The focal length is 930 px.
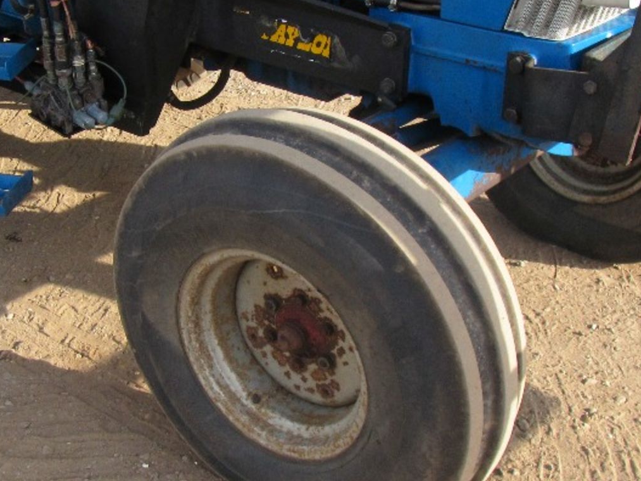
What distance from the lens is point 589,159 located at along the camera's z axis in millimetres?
2782

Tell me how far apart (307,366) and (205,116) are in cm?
246

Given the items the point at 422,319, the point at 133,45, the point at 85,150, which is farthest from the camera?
the point at 85,150

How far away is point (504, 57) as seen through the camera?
2533 mm

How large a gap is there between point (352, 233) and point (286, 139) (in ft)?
0.93

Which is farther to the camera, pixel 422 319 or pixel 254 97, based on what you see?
pixel 254 97

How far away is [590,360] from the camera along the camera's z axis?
3.15 m

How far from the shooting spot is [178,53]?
3029 millimetres

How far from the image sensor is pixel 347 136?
2.11 m

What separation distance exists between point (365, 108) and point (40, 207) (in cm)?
171

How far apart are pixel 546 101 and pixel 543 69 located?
85 mm

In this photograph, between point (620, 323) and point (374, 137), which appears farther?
point (620, 323)

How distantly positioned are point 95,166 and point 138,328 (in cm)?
187

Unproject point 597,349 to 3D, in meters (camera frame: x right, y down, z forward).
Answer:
(0.94, 0.37, 3.19)

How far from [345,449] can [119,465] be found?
74 centimetres

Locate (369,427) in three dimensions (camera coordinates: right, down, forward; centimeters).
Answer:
(11, 43, 218)

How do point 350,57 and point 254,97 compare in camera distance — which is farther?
point 254,97

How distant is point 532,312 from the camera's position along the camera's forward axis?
11.1 feet

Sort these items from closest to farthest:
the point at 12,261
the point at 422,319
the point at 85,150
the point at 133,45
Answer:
the point at 422,319
the point at 133,45
the point at 12,261
the point at 85,150

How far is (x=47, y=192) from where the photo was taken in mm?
3991

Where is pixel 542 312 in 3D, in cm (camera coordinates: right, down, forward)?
(80, 26, 338)

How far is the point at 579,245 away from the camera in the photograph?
3659 mm

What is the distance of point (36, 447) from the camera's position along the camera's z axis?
269 cm
